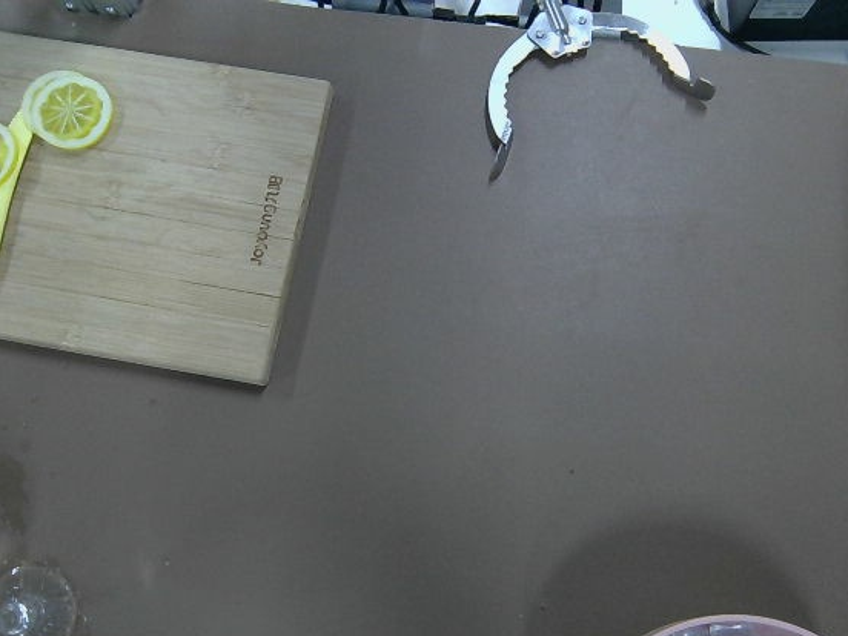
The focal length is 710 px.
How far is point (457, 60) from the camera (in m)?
0.563
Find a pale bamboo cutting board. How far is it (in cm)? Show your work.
Location: (151, 185)
Endpoints: (94, 353), (141, 54)
Span in pixels = sqrt((141 - 94)^2 + (353 - 54)^2) = 303 px
Real span: about 23.9 cm
Distance from the camera = focal length * real span / span in pixels = 710 * 23.9 / 303 = 56.0 cm
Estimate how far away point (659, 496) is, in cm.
50.0
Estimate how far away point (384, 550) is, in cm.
49.8
